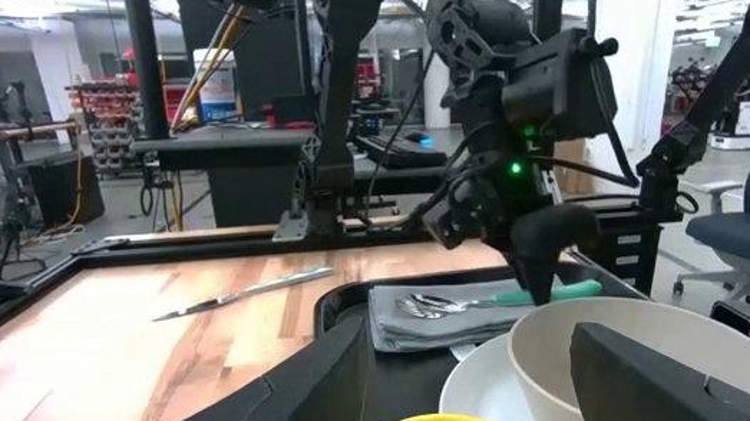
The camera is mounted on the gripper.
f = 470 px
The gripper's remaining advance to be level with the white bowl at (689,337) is 22 centimeters.
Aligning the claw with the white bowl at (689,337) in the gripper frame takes 19 centimeters to the right and 12 centimeters down.
